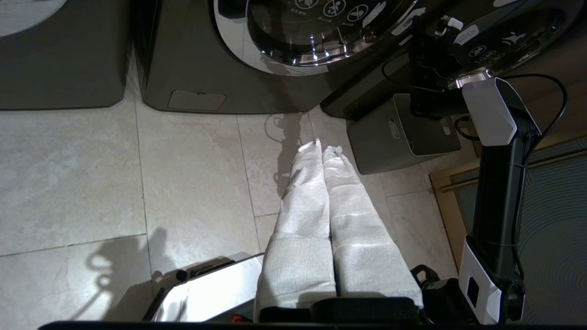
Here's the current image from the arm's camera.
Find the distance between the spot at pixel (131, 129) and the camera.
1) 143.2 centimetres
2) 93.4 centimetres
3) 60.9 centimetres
2
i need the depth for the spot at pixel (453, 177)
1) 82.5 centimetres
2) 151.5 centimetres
2
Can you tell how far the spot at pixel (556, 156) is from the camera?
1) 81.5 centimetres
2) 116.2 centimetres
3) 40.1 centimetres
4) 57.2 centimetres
2
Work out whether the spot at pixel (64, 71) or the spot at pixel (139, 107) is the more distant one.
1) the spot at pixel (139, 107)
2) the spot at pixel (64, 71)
1
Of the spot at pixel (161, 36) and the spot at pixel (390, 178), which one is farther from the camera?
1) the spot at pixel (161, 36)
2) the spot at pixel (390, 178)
2
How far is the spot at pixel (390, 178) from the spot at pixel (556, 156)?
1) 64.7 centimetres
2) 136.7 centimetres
1
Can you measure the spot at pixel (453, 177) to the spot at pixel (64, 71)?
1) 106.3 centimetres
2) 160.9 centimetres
2
